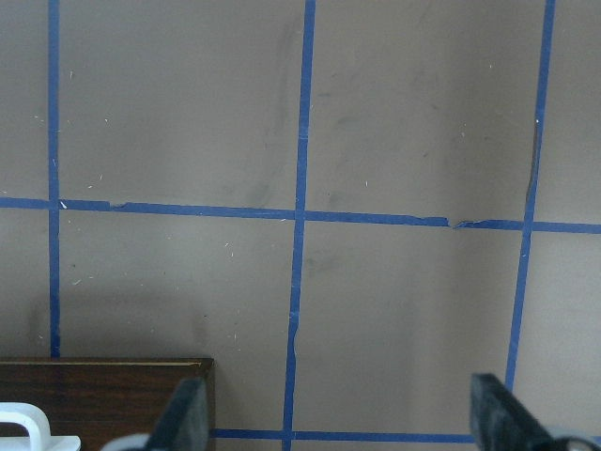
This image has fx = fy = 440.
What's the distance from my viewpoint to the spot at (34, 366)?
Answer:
16.5in.
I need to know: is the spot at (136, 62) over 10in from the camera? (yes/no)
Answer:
Yes.
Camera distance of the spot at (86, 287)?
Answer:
17.4in.
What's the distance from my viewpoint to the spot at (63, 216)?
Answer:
17.0in.
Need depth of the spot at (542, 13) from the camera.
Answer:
16.8in.
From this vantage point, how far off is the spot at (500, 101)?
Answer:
17.1in.
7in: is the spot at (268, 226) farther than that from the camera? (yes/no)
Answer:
Yes.
